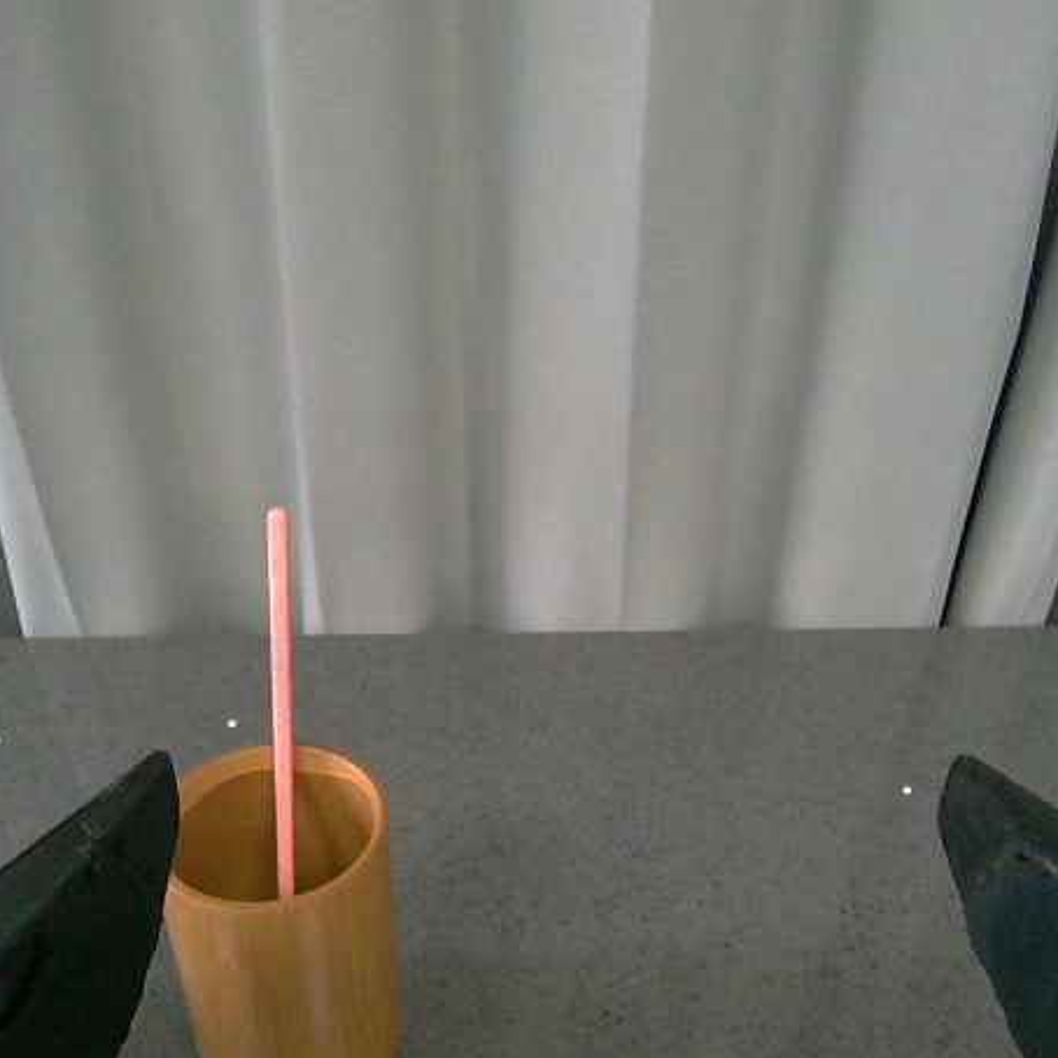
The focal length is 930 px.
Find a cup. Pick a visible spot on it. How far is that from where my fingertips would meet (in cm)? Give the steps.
Where the fingertips would meet: at (537, 779), depth ≈ 10.0 cm
Cup: at (290, 979), depth ≈ 29.9 cm
Ahead = object depth - fingertip depth = 29.9 - 10.0 = 19.9 cm
Right of the fingertips ≈ -6.4 cm
Down from the fingertips ≈ 11.0 cm
Total distance = √(ahead² + right² + down²) = √(19.9² + (-6.4)² + 11.0²) = 23.6 cm
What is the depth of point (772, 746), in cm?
54.1
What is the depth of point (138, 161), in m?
0.531
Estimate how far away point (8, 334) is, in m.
0.531
